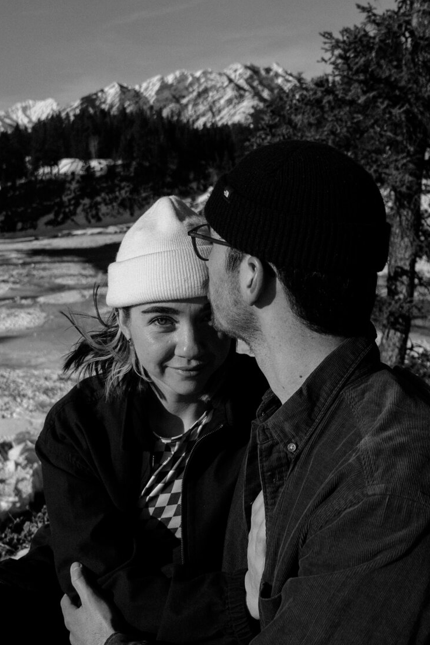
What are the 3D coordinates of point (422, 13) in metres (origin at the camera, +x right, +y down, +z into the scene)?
(2.08, -3.09, 5.95)

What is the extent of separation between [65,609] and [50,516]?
0.34 meters

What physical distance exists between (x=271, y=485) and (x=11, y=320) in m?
11.3

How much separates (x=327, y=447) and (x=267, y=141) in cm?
534

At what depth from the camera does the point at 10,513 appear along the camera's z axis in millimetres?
4721

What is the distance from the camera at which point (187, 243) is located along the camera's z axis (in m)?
2.53

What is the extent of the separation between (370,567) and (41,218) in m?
55.2

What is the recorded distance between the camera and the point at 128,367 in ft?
8.36

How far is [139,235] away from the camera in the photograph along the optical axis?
261 centimetres

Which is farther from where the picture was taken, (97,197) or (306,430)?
(97,197)

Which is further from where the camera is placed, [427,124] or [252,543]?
[427,124]

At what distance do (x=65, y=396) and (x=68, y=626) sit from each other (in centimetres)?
79

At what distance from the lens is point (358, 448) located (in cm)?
134

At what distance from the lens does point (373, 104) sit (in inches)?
227

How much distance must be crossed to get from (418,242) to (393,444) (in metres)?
5.34

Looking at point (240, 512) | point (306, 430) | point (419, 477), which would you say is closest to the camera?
point (419, 477)

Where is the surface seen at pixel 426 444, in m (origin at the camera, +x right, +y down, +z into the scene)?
(0.43, 0.24, 1.29)

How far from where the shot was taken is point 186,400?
2.53 m

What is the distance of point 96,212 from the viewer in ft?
175

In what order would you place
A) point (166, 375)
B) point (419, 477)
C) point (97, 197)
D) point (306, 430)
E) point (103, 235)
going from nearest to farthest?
point (419, 477), point (306, 430), point (166, 375), point (103, 235), point (97, 197)

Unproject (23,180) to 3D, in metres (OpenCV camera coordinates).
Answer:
(-21.72, -16.13, 68.79)

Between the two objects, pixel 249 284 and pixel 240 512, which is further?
pixel 240 512

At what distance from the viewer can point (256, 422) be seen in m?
1.80
